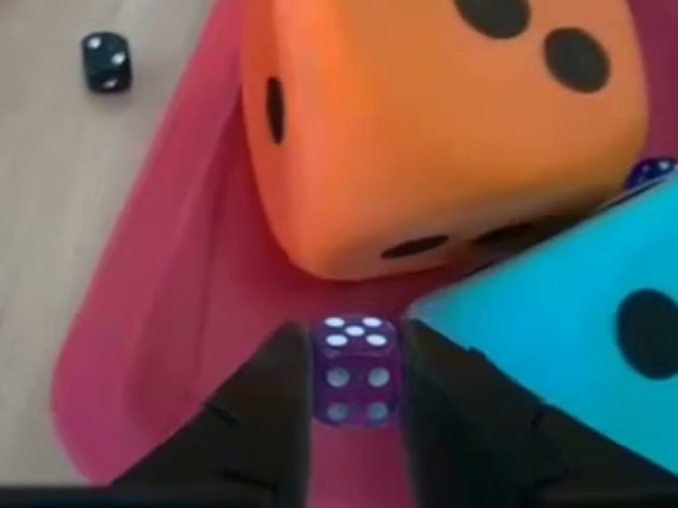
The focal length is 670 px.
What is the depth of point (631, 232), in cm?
13.1
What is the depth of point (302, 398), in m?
0.077
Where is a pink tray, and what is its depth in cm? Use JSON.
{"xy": [156, 326], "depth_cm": 18.5}
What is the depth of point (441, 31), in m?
0.137
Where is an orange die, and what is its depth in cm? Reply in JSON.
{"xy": [443, 70], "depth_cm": 13.4}
